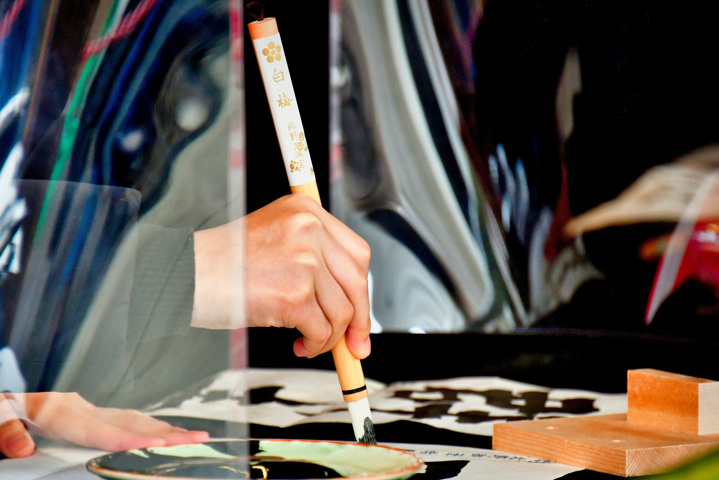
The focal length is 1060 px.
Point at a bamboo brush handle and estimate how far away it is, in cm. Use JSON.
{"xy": [341, 349], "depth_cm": 67.0}
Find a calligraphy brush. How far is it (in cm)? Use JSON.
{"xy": [303, 185], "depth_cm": 66.4}
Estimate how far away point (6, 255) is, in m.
0.484
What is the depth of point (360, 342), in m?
0.675
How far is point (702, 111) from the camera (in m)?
0.932
